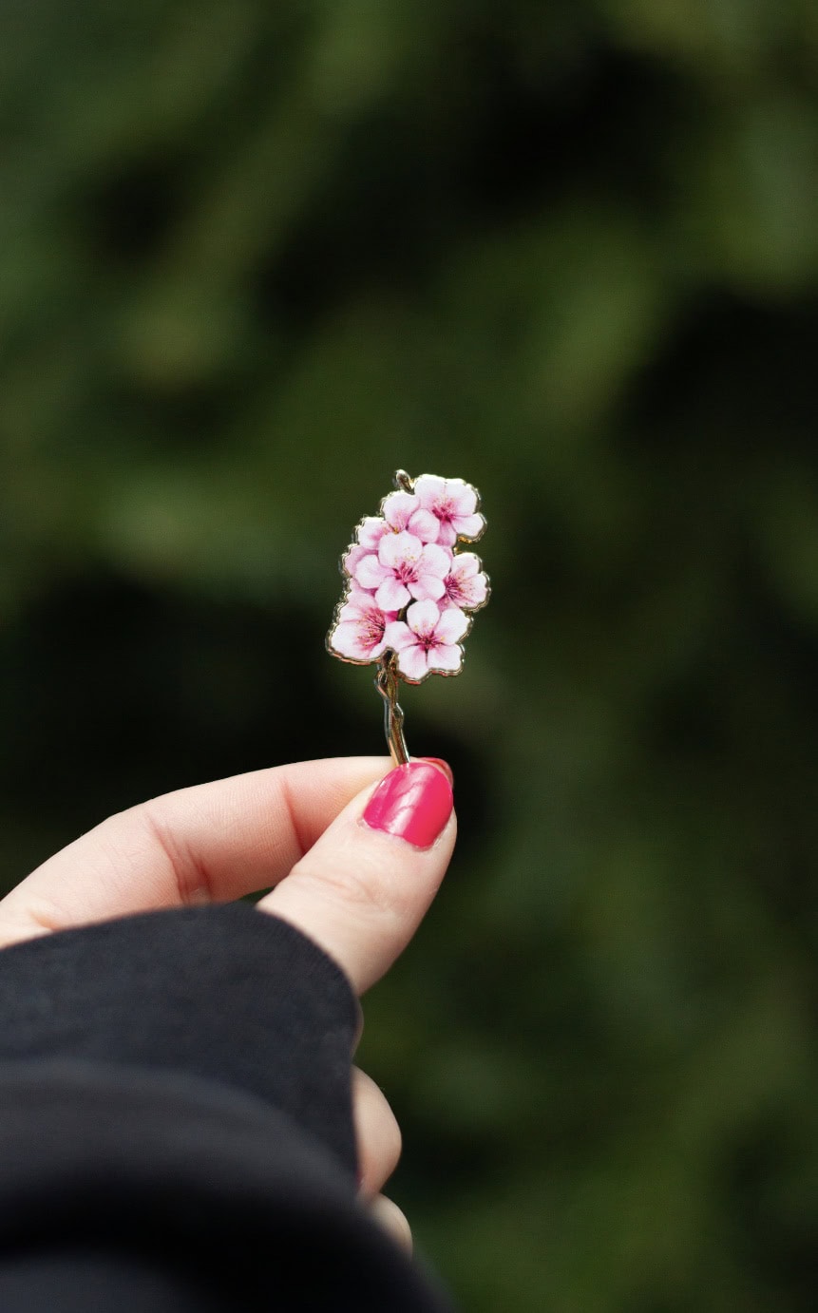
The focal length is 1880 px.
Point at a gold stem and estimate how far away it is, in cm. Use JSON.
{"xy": [391, 708], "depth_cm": 22.4}
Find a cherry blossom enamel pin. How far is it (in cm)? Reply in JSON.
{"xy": [411, 588], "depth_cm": 21.6}
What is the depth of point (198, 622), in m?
0.281
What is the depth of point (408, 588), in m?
0.216
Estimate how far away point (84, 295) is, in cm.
27.0
